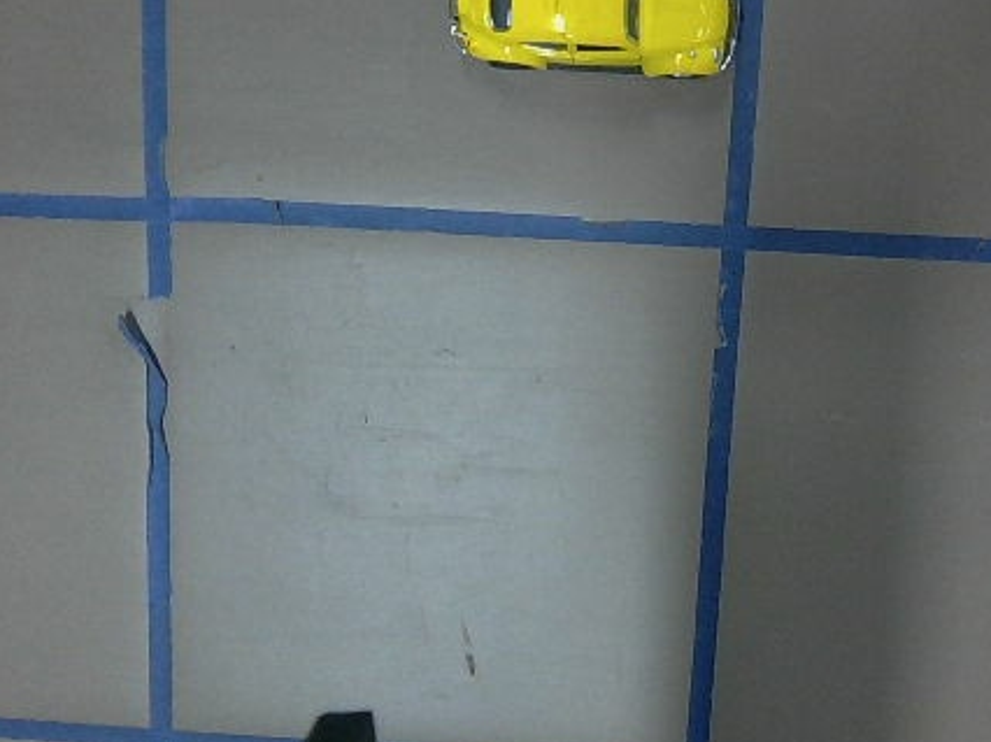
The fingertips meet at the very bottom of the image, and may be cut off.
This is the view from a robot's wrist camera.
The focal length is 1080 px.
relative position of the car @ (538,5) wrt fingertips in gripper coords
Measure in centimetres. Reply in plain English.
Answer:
4.3 cm to the left, 16.0 cm up and 26.6 cm forward, relative to the hand.
